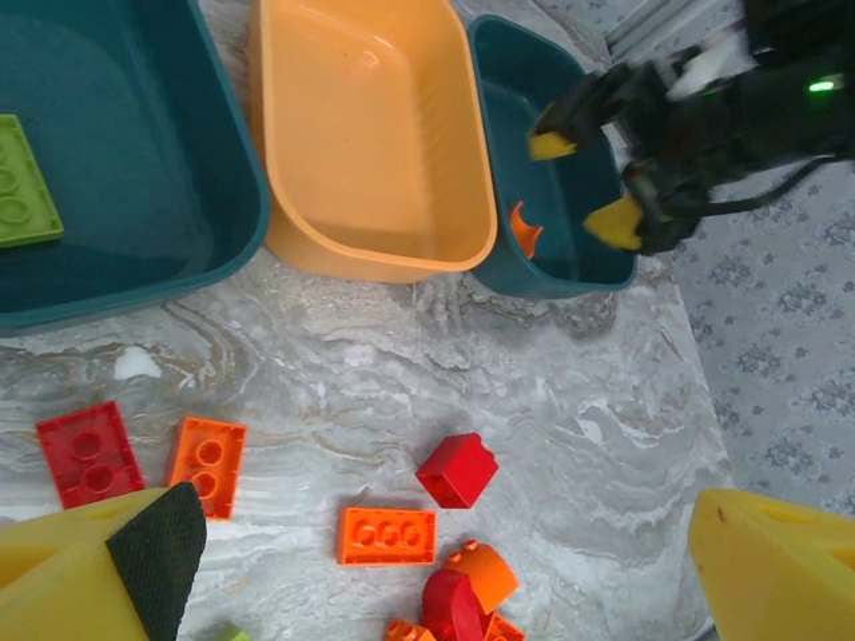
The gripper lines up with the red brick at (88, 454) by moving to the left.
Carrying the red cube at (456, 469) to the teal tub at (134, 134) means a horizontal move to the left in the frame.
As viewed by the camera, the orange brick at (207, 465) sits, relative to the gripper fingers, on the left.
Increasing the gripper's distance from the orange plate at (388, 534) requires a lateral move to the right.
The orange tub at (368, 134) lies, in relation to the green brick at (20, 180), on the right side of it in the image.
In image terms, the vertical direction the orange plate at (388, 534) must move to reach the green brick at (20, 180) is up.
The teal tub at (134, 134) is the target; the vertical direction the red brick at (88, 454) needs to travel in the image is up.
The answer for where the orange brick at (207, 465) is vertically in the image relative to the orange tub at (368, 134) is down.
